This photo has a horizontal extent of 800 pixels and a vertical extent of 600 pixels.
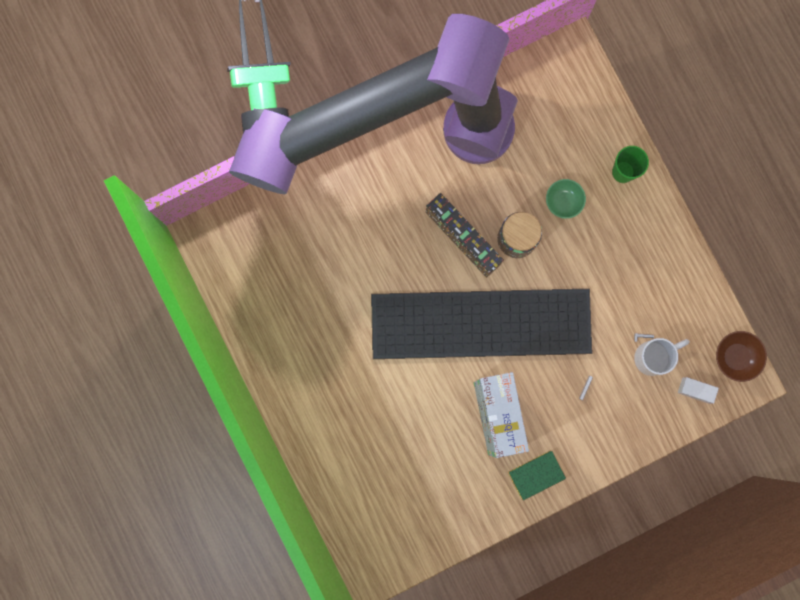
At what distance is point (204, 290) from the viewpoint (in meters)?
2.684

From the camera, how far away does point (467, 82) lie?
86.67 inches

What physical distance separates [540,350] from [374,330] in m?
0.330

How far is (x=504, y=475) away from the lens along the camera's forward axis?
104.39 inches

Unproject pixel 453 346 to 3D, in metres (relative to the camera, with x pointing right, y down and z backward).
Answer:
(0.106, 0.092, -2.661)

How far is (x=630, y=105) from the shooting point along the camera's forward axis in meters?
2.719

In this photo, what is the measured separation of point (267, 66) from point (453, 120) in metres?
0.417

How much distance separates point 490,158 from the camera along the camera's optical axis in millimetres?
2675

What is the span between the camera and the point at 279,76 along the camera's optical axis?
2.356m

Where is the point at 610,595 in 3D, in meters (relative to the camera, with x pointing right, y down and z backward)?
(0.433, 0.608, -2.776)

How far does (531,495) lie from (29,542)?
1.370 meters

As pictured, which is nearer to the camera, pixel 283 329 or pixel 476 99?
pixel 476 99

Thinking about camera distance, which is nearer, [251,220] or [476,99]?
[476,99]

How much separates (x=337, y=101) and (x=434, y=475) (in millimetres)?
792

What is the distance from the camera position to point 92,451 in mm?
3332

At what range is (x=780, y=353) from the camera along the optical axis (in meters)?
3.356
